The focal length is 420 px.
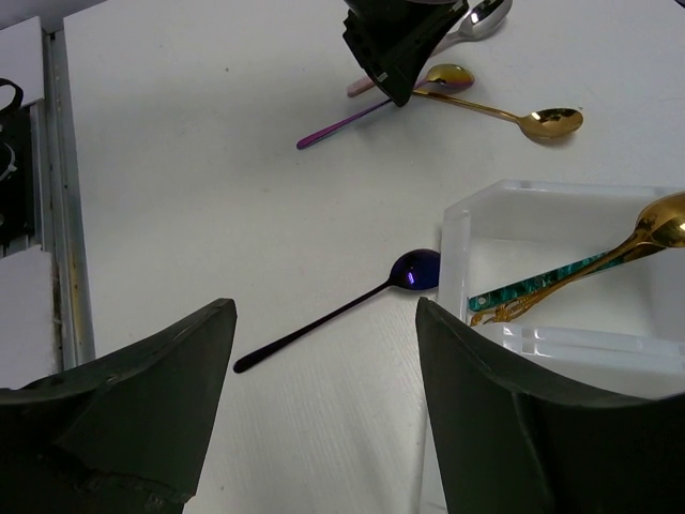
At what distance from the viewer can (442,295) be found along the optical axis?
329 mm

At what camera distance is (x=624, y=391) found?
0.853 feet

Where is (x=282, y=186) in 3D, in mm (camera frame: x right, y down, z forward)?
(-63, -80, 436)

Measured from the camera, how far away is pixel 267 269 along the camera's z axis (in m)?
0.400

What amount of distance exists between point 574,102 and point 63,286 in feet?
1.829

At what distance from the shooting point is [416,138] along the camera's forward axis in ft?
1.426

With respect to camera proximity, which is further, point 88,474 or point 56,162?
point 56,162

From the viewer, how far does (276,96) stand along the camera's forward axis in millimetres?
492

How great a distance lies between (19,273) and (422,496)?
450mm

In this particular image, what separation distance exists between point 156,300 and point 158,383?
34.6 centimetres

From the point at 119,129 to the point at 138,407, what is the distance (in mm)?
529

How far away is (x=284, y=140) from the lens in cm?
46.2

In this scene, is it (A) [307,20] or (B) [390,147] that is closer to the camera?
(B) [390,147]

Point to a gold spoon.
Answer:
[658, 220]

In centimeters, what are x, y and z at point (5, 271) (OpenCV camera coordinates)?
(-36.0, 0.9, 44.2)

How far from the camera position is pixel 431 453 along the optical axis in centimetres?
28.9

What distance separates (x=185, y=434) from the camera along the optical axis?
0.344 feet

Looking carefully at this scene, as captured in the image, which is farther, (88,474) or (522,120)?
(522,120)
